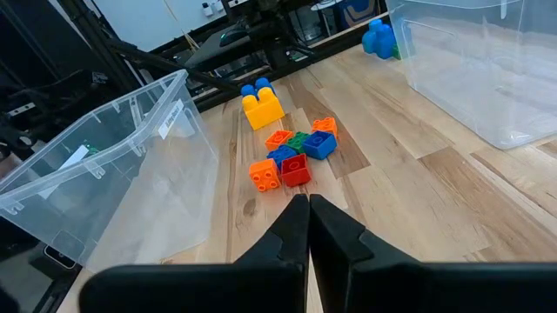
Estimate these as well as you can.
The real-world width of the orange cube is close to 0.034 meters.
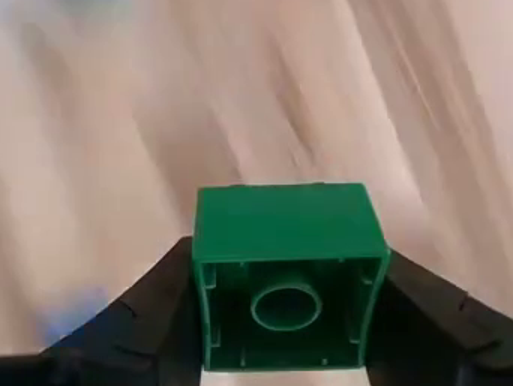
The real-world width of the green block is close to 0.032 meters.
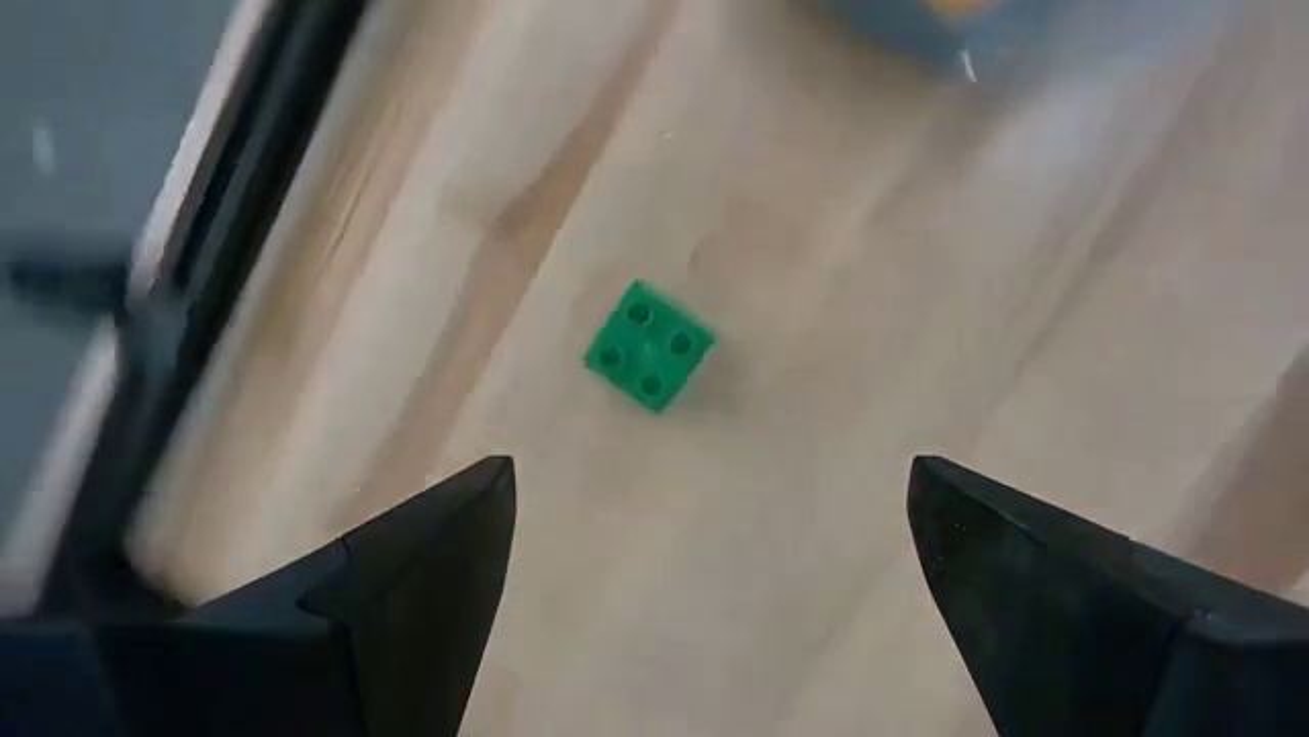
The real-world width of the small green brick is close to 0.031 meters.
